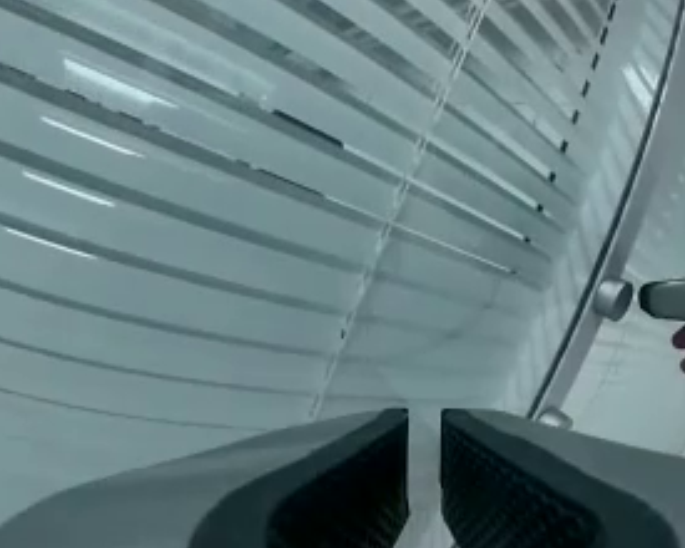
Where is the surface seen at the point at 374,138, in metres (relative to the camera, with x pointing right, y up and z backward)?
(0.013, 0.061, -0.163)

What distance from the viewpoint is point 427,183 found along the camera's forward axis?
18.4cm

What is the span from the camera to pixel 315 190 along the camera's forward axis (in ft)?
0.524

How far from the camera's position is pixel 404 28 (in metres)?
0.146

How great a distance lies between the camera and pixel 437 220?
0.194 metres

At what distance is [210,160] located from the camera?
0.137 m

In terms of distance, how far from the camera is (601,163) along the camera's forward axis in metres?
0.226

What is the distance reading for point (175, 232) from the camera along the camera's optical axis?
141 mm

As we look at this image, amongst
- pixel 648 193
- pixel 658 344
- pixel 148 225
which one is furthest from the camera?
pixel 658 344

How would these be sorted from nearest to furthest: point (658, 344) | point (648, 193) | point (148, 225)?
point (148, 225) < point (648, 193) < point (658, 344)

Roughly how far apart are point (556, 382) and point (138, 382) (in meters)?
0.263

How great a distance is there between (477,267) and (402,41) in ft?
0.444

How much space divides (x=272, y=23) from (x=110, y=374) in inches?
5.89

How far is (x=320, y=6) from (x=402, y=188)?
90 millimetres

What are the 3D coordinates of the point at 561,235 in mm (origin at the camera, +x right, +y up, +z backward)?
(156, 26, -239)

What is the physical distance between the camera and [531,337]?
0.839 ft

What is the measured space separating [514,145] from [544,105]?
0.035m

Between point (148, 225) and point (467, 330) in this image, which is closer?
point (148, 225)

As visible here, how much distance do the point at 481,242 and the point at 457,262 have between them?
2.1 centimetres

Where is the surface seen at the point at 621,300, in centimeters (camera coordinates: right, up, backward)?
(20.0, -2.4, -22.7)

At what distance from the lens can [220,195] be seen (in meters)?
0.143

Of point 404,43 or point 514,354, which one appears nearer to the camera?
point 404,43
